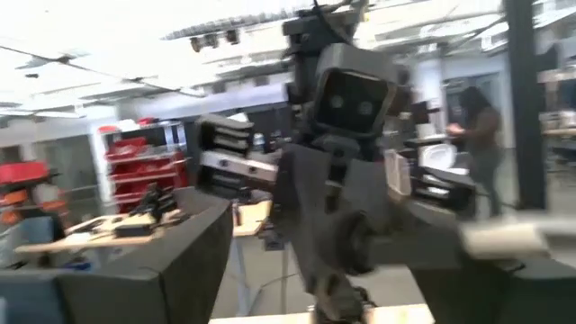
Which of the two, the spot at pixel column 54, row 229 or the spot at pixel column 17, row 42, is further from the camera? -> the spot at pixel column 17, row 42
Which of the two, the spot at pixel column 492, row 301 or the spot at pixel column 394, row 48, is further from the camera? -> the spot at pixel column 394, row 48
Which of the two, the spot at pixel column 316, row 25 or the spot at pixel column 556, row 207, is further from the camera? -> the spot at pixel column 556, row 207
